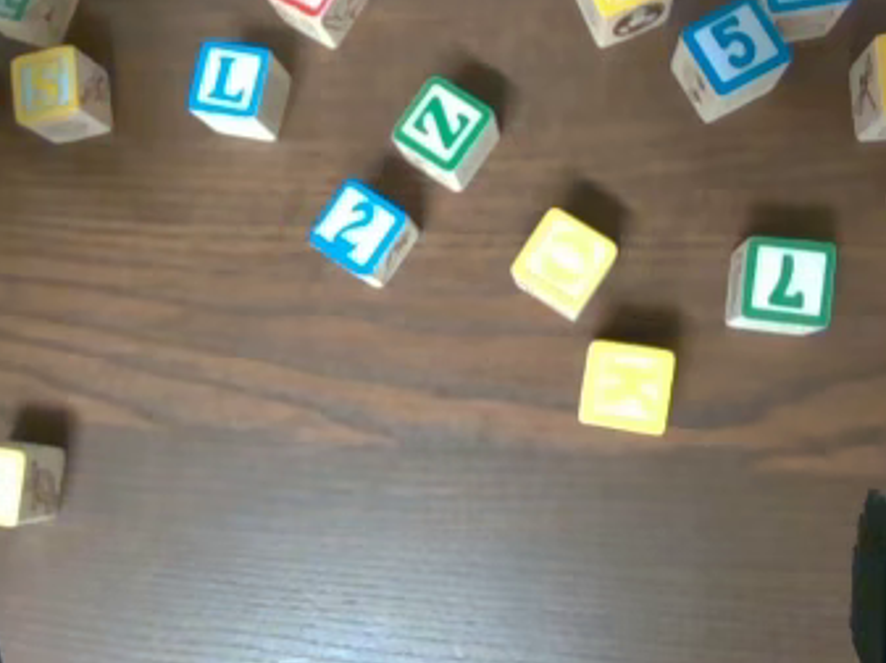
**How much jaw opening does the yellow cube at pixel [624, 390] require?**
3.0 cm or so.

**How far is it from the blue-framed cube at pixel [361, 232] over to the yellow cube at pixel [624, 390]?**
Roughly 11.4 cm in a straight line.

